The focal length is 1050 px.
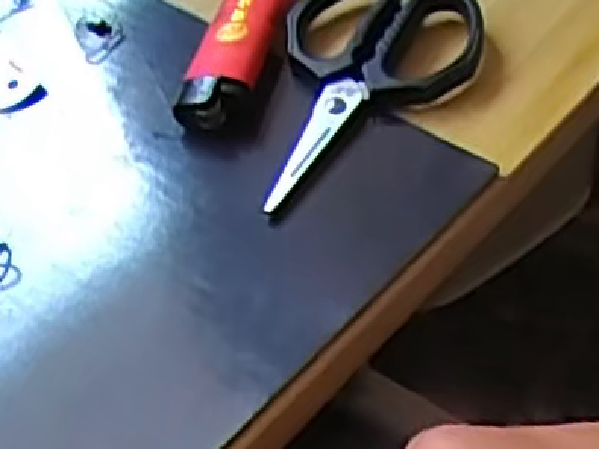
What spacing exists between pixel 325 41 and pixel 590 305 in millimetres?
990

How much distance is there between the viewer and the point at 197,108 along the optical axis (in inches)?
12.07

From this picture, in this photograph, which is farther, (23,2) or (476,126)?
(23,2)

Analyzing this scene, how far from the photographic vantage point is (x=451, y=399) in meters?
1.137

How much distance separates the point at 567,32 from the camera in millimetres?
328

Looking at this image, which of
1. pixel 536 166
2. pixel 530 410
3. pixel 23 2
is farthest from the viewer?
pixel 530 410

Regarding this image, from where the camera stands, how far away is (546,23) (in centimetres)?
33.3

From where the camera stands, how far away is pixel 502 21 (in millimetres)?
340

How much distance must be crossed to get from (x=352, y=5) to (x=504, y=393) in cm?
88.0

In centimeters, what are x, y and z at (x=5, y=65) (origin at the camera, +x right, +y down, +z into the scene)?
(-9.6, -5.2, 34.0)

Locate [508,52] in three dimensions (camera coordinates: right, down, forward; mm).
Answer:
(66, -54, 330)

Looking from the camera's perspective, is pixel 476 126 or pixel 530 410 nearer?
pixel 476 126

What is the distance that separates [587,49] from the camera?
32.2 cm

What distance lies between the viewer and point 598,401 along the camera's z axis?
1.190 m

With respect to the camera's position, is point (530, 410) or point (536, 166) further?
point (530, 410)

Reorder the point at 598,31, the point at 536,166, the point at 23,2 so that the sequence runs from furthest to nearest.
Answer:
the point at 23,2 → the point at 598,31 → the point at 536,166

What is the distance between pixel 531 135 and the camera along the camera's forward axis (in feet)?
0.986

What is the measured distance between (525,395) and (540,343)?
67 mm

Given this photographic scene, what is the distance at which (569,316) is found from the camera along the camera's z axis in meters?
1.231

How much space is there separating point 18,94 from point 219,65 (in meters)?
0.068

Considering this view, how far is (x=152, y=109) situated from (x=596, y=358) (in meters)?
0.987

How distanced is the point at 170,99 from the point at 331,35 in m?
0.060

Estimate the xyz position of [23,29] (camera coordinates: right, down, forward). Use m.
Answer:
(-0.095, -0.067, 0.357)
